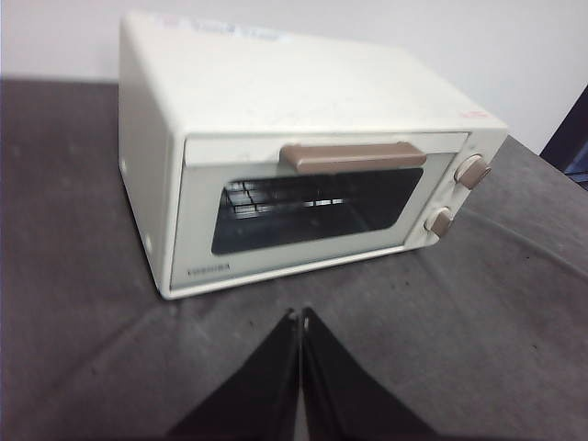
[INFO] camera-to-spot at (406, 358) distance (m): 0.441
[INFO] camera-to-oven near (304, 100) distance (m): 0.357
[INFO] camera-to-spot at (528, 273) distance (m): 0.623
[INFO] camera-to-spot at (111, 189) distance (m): 0.512
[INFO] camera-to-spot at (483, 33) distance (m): 1.046
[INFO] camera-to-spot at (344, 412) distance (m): 0.071
